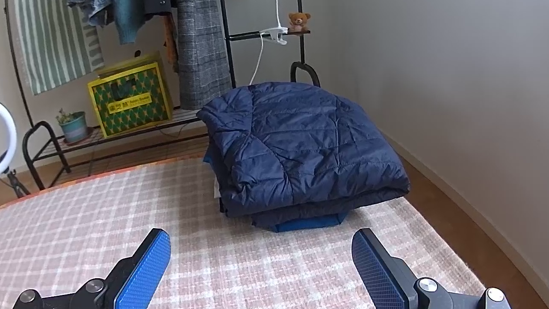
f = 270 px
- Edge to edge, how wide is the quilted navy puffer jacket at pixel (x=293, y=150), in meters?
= 0.282
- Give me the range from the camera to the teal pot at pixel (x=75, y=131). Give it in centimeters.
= 99.9
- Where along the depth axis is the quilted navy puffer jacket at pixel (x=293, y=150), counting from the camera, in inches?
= 15.5
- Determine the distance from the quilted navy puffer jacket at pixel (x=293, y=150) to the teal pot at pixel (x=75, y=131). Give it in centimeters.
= 109.8
